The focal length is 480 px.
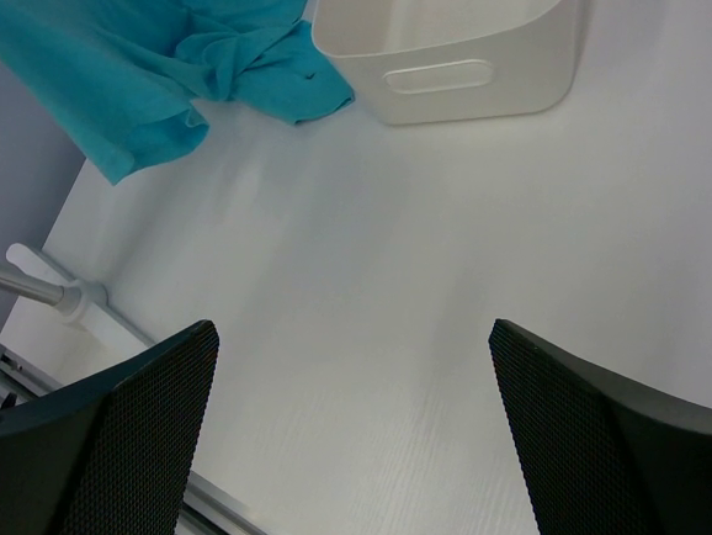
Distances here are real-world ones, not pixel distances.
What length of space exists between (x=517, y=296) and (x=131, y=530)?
320 millimetres

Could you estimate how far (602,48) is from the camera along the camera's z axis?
1.312 feet

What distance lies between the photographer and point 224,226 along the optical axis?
0.53 metres

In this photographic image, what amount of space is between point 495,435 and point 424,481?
6.3 centimetres

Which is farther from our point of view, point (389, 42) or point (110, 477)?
point (389, 42)

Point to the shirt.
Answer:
(142, 54)

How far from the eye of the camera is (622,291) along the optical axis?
13.18 inches

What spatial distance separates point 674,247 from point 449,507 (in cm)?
24.0

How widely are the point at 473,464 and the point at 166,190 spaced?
468mm

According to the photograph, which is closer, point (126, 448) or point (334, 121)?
point (126, 448)

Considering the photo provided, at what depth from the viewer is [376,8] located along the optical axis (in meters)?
0.48

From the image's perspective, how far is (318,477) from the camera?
1.275 feet

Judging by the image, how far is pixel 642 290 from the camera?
1.082 feet

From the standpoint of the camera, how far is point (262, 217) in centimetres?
50.7

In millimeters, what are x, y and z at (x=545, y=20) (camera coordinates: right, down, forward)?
(120, -157, 305)

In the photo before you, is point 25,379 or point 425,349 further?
point 25,379

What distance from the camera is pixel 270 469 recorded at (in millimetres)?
410

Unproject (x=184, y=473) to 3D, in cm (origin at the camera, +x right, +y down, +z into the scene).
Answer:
(-4.4, 5.3, 12.2)
